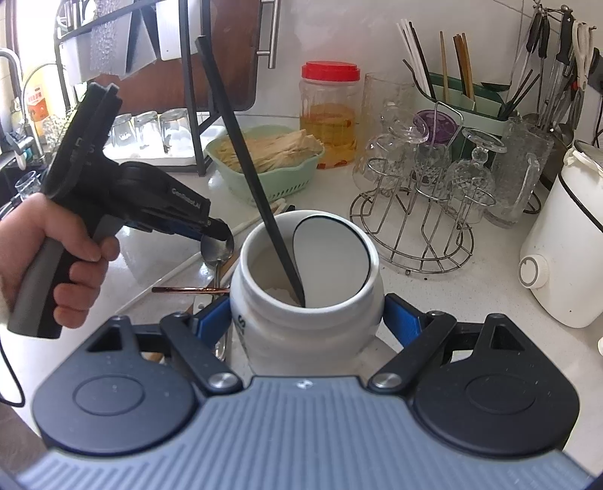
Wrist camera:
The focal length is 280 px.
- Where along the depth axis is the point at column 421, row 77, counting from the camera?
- About 33.3 cm.
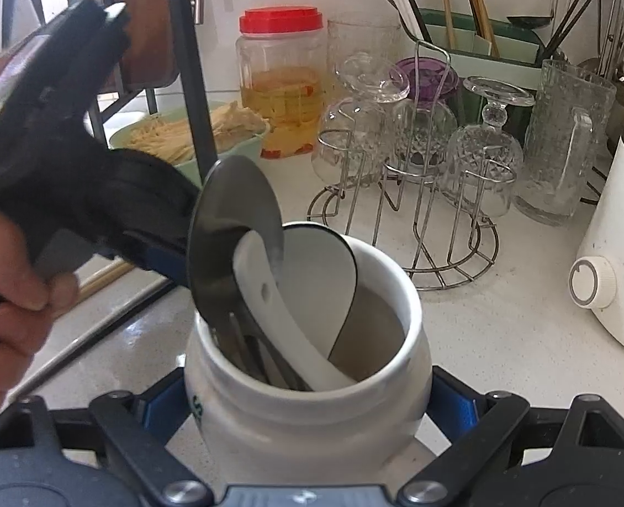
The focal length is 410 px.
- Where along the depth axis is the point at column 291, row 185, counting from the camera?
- About 41.3 cm.
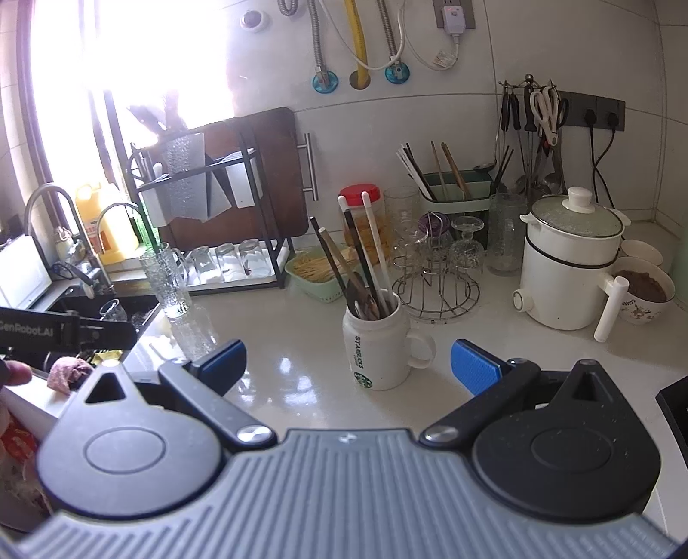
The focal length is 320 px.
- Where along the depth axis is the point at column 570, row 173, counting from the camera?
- About 65.5 cm.
